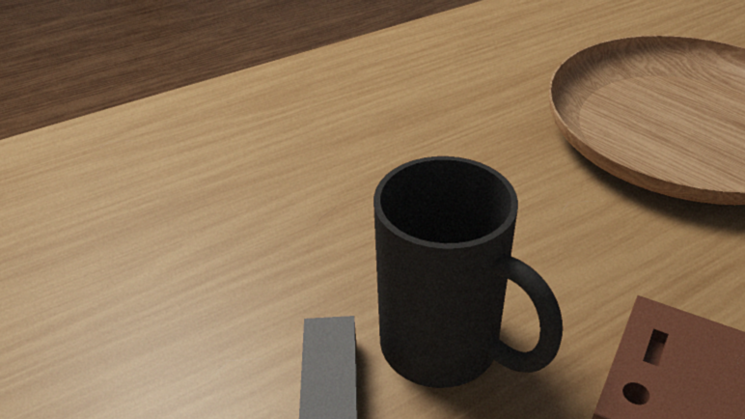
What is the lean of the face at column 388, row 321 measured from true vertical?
around 0°
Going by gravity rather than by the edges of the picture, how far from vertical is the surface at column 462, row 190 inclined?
around 0°
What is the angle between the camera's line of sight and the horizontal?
around 40°
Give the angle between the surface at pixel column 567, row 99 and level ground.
around 27°
